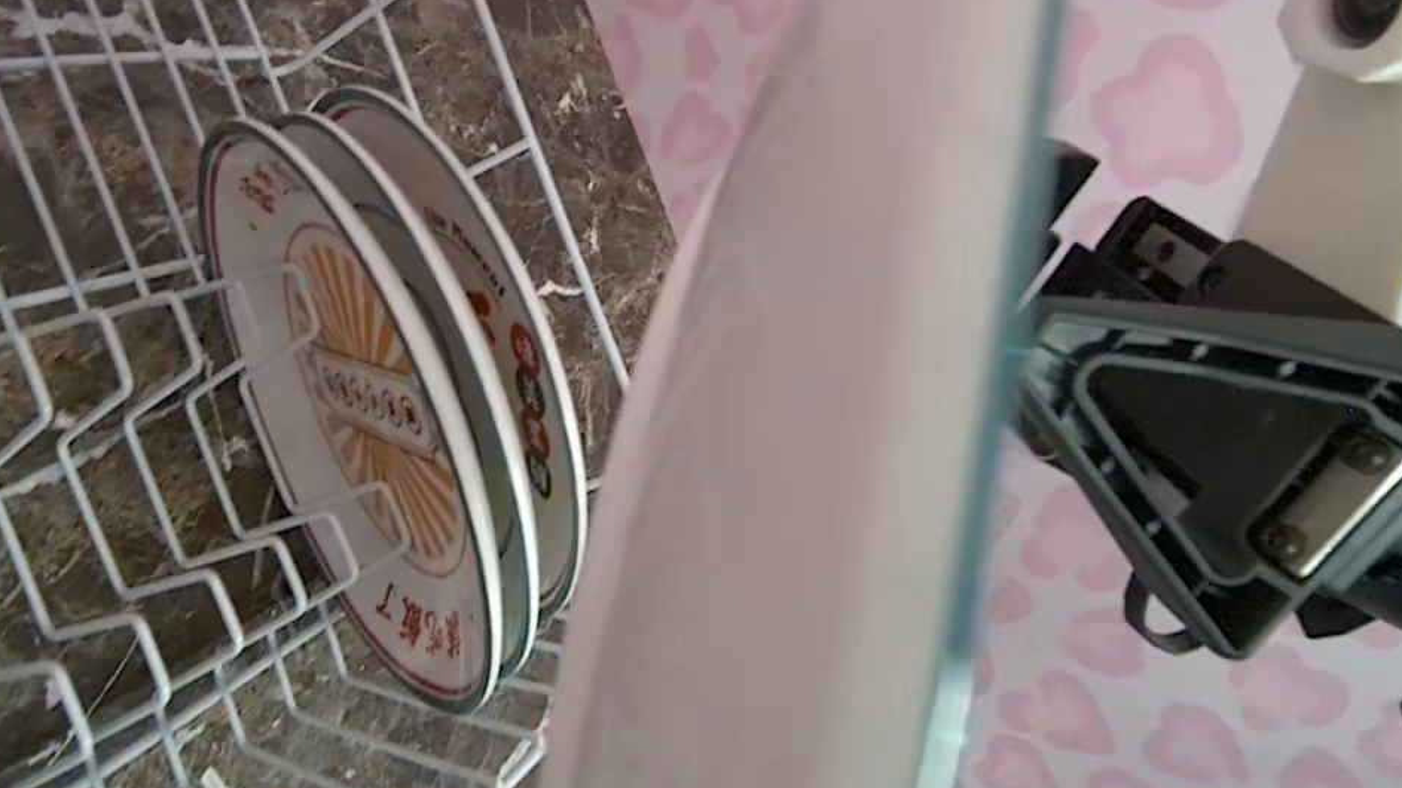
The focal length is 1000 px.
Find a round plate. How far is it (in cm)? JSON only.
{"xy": [350, 414], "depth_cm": 35.0}
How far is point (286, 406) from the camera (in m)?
0.398
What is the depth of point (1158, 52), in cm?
62.5
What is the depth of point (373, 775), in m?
0.430
